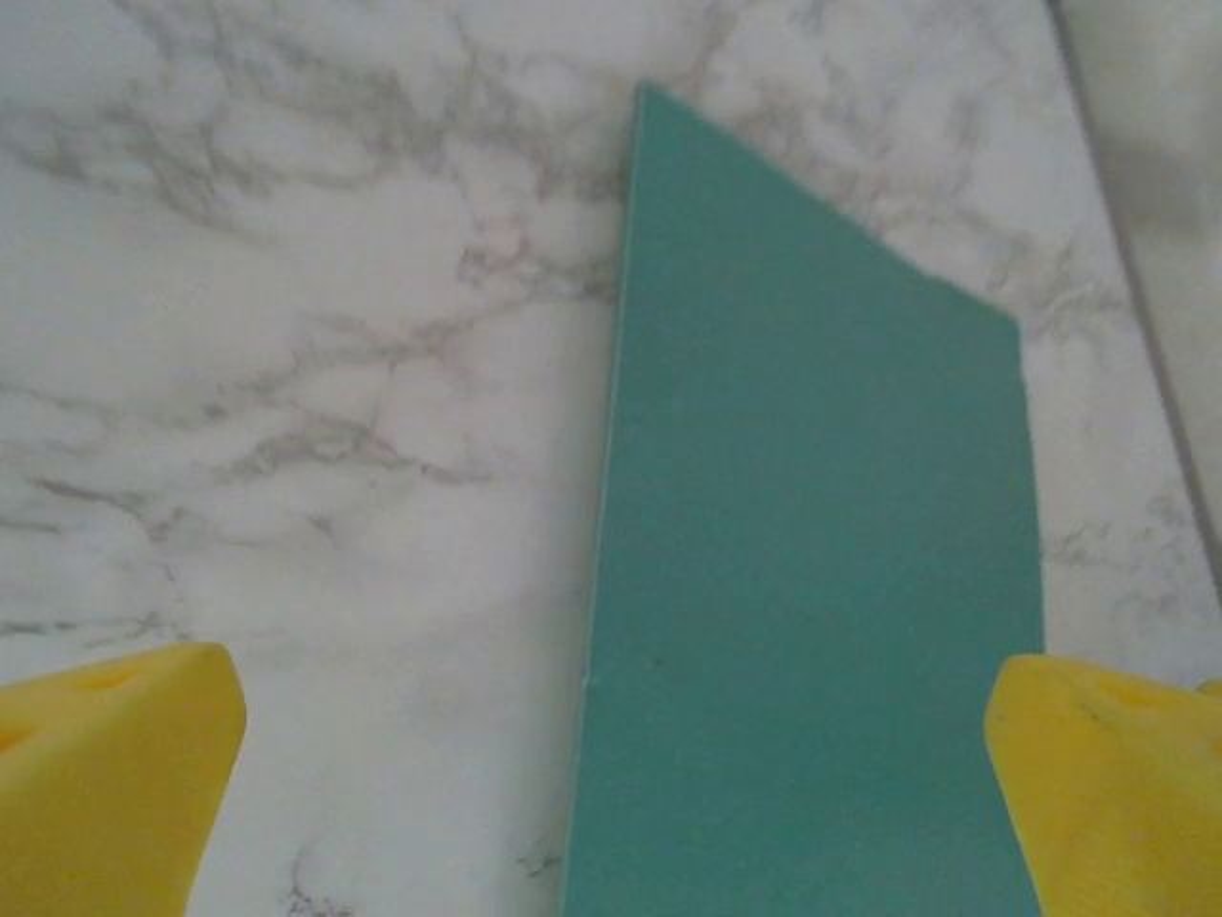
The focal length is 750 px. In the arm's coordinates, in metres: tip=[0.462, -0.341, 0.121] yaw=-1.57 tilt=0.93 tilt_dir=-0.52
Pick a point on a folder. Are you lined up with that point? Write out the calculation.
Folder: at (821, 574)
Going straight down, the gripper lands at: (377, 666)
Gap right in the image ≈ 0.155 m
Gap up in the image ≈ 0.031 m
Image right, in the arm's axes = (cos(yaw), sin(yaw)) = (cos(-1.57), sin(-1.57)) = (0.001, -1.000)
Image up, in the arm's axes = (-sin(yaw), cos(yaw)) = (1.000, 0.001)
Move = gap right × image right + gap up × image up = 0.155 × (0.001, -1.000) + 0.031 × (1.000, 0.001) = (0.031, -0.155) m
New position = tip + move = (0.462, -0.341) + (0.031, -0.155) = (0.493, -0.496) m
Length of the move = √(0.031² + (-0.155)²) = 0.158 m
Lined up (within 0.02 m)? 0.158 ≥ 0.02, so no
